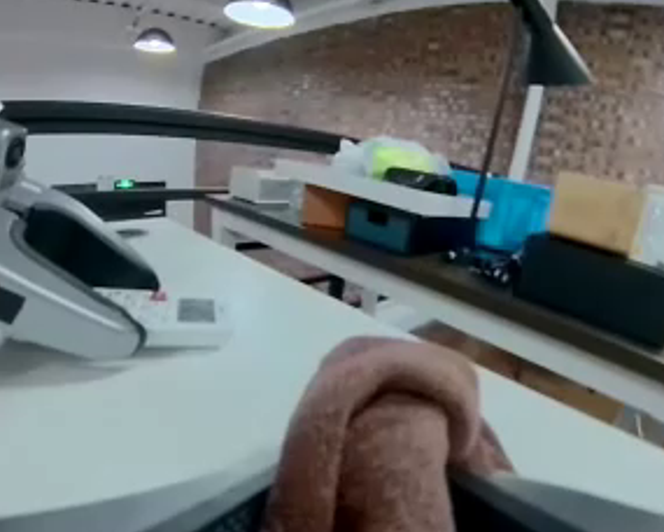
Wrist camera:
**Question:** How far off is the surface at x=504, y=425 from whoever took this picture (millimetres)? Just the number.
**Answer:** 168

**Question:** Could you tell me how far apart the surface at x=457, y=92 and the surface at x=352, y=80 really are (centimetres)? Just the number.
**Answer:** 121.4

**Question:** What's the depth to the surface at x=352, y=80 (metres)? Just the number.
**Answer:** 3.382

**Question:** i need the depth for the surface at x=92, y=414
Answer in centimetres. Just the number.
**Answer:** 14.0

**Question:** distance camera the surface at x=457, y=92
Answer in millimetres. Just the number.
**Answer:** 2592

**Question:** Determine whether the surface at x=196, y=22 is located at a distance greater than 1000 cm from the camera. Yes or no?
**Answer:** no

